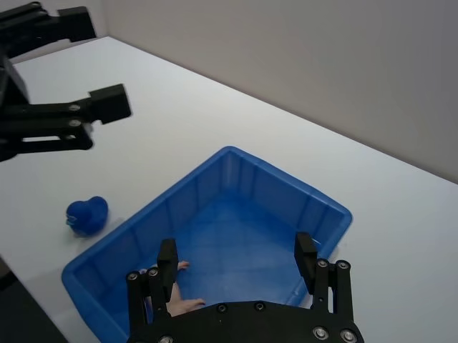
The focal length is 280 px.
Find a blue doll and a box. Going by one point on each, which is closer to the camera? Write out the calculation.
Blue doll: at (88, 215), depth: about 33.9 cm
Box: at (250, 186), depth: about 38.0 cm
Depths: 33.9 < 38.0
Closer to the camera: blue doll
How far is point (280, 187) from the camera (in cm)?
34.2
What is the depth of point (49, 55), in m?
0.698
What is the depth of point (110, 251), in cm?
27.7
